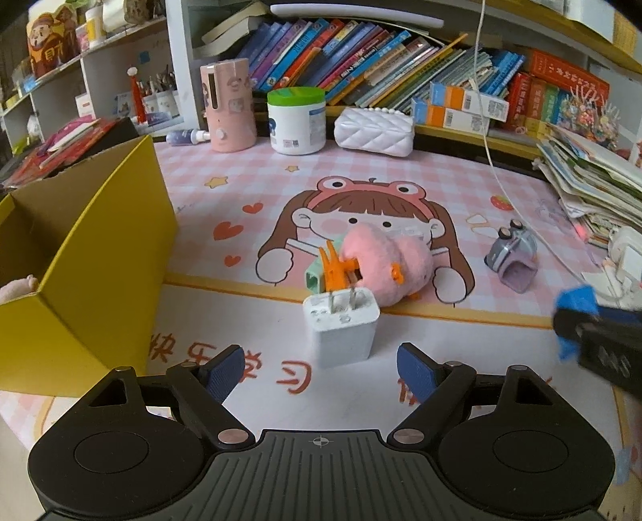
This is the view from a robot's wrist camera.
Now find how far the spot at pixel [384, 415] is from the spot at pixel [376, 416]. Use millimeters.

5 mm

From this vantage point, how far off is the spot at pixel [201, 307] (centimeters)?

24.3 cm

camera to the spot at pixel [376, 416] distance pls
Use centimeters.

17.9 cm

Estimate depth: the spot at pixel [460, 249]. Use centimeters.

29.4 cm

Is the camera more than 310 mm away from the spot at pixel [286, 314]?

no

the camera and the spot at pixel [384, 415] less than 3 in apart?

no

